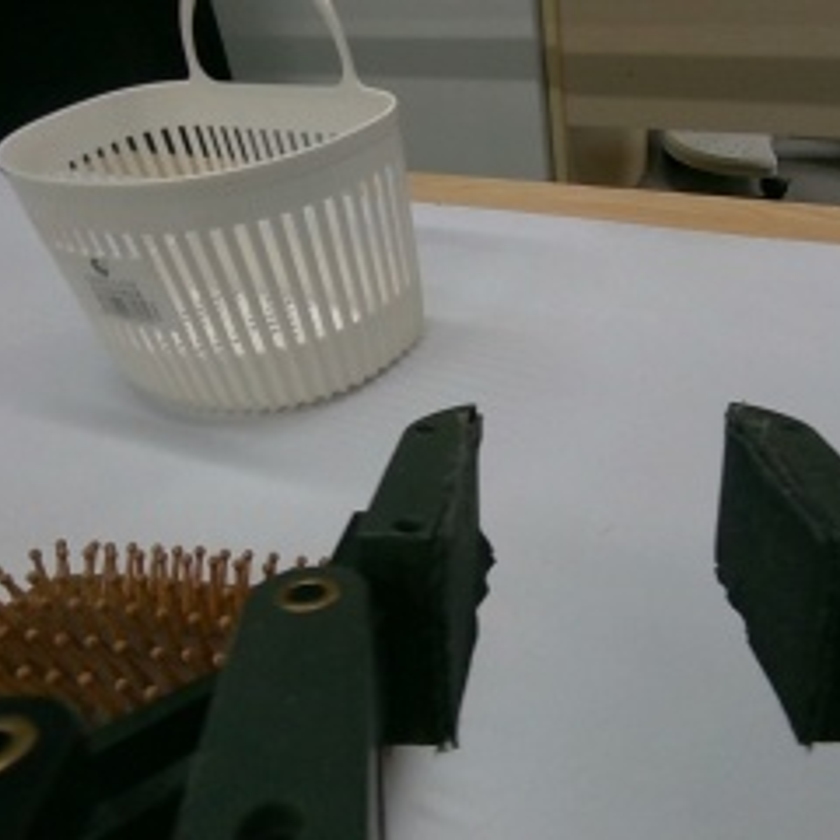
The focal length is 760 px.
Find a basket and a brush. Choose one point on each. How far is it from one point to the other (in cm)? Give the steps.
Basket: pixel (211, 190), depth ≈ 24.4 cm
Brush: pixel (99, 635), depth ≈ 17.6 cm
Difference across the image ≈ 12.4 cm
Depth difference = 24.4 − 17.6 = 6.8 cm
Distance = √(difference across the image² + depth difference²) = √(12.4² + 6.8²) = 14.1 cm
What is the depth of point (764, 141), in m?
1.899
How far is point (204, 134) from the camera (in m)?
0.363
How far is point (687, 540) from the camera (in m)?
0.234
